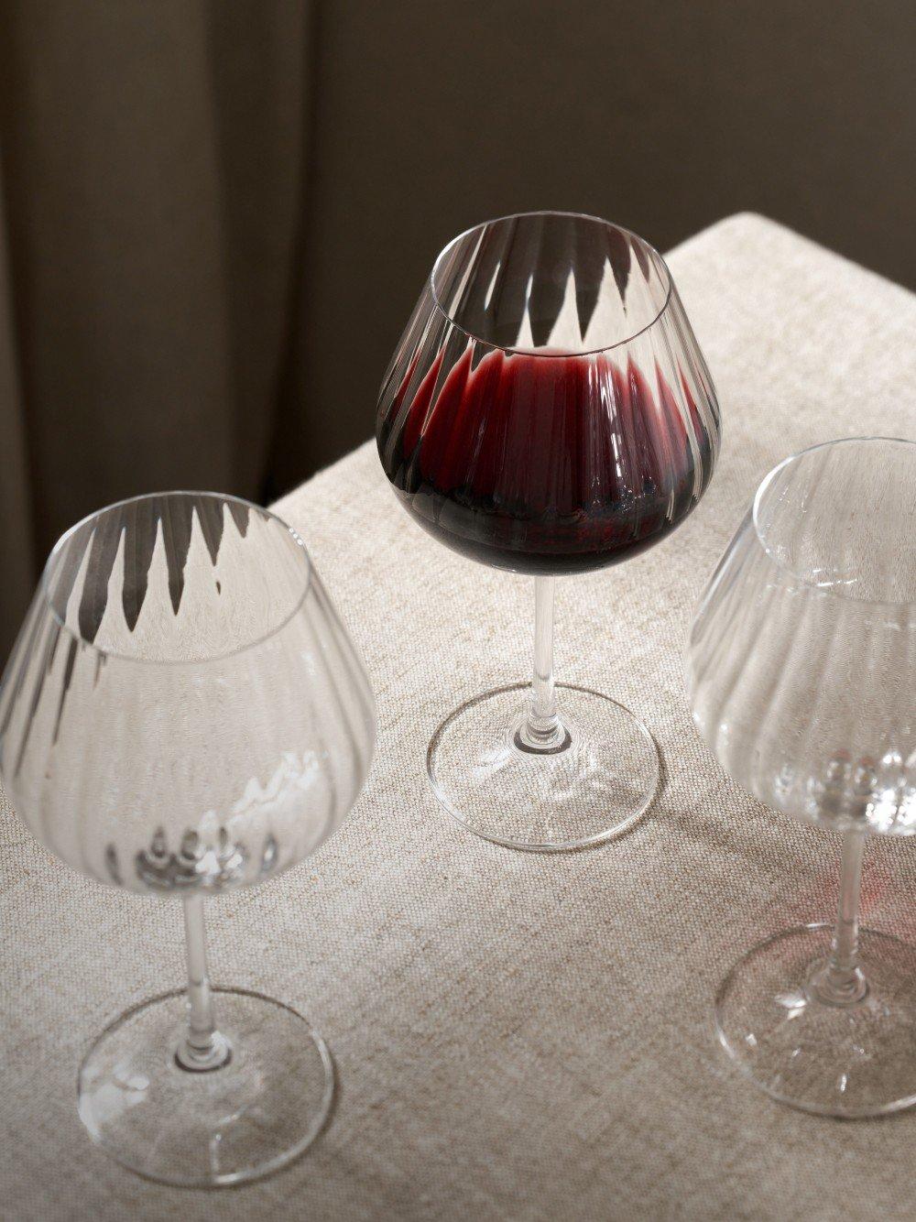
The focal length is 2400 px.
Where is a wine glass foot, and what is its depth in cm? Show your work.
Position in the image: (211, 1101)
Edge pixels: (81, 1101), (332, 1082)
Apparent span = √((332 - 81)² + (1101 - 1082)²) = 252 px
Physical span ≈ 7.7 cm
Depth = focal length × physical span / apparent span = 2400 × 7.7 / 252 = 73.3 cm
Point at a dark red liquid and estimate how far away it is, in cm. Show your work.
Position in the image: (546, 458)
Edge pixels: (380, 449), (713, 465)
Apparent span = √((713 - 380)² + (465 - 449)²) = 333 px
Physical span ≈ 10.7 cm
Depth = focal length × physical span / apparent span = 2400 × 10.7 / 333 = 77.1 cm
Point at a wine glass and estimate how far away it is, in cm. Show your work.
Position in the image: (548, 486)
Edge pixels: (542, 848), (552, 212)
Apparent span = √((552 - 542)² + (848 - 212)²) = 636 px
Physical span ≈ 20.9 cm
Depth = focal length × physical span / apparent span = 2400 × 20.9 / 636 = 78.9 cm
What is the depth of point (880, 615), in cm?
65.7
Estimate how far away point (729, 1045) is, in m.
0.746
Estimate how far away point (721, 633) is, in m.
0.691
